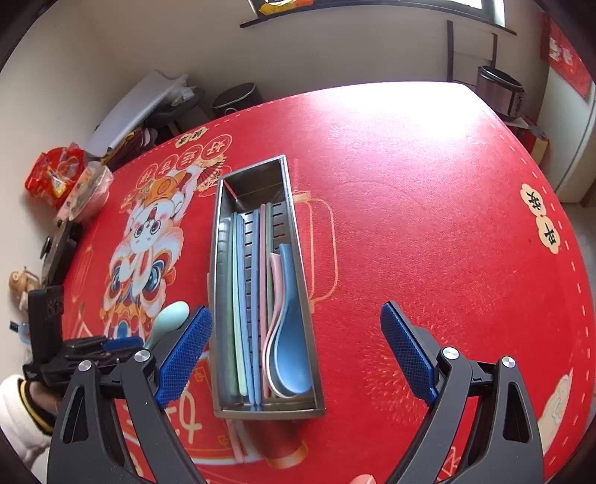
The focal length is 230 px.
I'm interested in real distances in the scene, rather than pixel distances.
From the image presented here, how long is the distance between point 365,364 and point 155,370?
17.2 centimetres

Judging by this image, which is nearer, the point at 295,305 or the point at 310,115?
the point at 295,305

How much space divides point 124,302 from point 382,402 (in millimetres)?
384

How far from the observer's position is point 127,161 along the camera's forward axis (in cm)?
70.8

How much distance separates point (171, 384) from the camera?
0.068 metres

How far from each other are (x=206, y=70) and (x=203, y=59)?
0.066 m

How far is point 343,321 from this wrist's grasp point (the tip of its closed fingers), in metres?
0.094

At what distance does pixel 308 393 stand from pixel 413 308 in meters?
0.121

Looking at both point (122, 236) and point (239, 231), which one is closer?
point (239, 231)

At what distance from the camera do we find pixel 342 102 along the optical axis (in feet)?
1.250

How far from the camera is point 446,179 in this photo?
0.793 feet

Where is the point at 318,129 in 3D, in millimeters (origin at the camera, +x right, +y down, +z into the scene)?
(41, -199, 352)

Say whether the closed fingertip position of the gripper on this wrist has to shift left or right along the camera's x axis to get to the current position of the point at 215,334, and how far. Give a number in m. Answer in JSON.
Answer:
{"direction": "left", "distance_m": 0.073}

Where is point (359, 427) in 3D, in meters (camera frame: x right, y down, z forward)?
(0.058, 0.160, 0.151)

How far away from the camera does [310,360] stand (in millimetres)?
158

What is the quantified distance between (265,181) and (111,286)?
343mm

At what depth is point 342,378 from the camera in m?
0.179

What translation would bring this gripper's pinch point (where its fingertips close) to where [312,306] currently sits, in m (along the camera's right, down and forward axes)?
(0.017, 0.022, 0.090)

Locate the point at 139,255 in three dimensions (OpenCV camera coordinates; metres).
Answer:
(-0.268, 0.015, 0.335)

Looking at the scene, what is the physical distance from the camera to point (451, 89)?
0.335m

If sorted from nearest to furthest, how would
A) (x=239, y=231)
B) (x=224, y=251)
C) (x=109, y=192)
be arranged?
(x=224, y=251), (x=239, y=231), (x=109, y=192)

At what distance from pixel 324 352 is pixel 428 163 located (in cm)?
27.1

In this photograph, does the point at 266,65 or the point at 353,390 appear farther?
the point at 266,65

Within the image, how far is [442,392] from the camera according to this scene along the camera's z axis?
0.052 m

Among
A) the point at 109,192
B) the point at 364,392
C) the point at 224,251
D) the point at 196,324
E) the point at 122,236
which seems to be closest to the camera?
the point at 196,324

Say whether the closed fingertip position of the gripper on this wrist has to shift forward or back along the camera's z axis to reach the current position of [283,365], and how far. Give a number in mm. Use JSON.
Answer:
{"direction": "forward", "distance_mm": 40}

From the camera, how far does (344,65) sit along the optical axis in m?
0.870
